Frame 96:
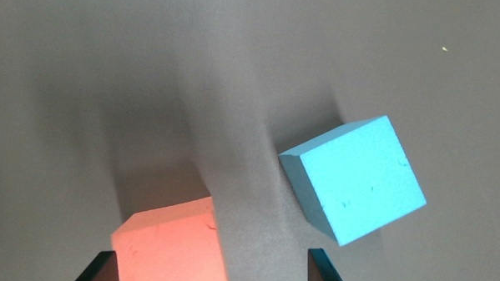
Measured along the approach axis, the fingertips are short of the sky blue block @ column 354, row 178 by 1 in.
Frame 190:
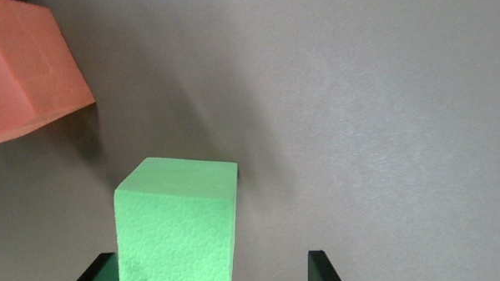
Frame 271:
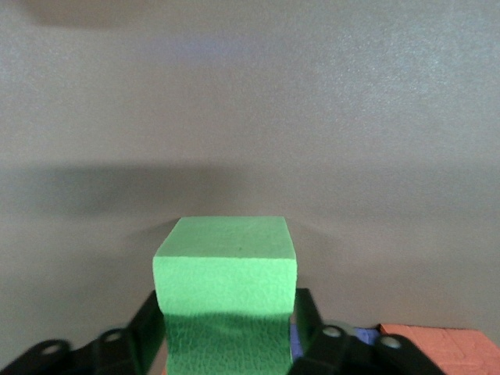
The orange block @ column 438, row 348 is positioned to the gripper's right.
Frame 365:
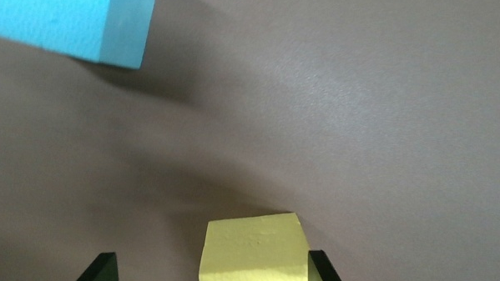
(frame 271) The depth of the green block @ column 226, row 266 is 5 in.
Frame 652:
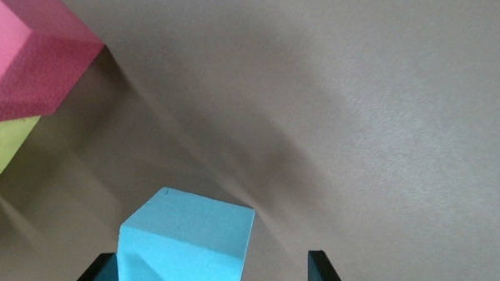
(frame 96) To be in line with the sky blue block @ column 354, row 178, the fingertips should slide 3 in to the right.
